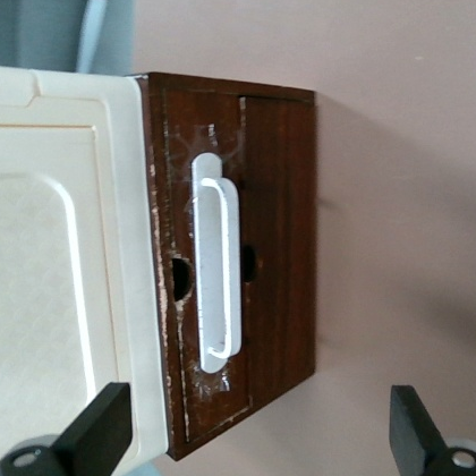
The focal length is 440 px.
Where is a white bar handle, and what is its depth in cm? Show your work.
Location: (217, 278)
Edge pixels: (214, 154), (221, 368)
Size in pixels = sqrt((221 - 214)^2 + (368 - 154)^2) = 214 px
Physical size: about 20.7 cm
Distance from the camera = focal length * physical size / size in pixels = 440 * 20.7 / 214 = 42.6 cm
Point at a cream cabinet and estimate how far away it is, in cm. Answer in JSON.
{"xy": [26, 256], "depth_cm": 30.3}
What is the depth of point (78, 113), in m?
0.32
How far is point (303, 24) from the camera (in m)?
0.48
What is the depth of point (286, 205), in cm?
47.6
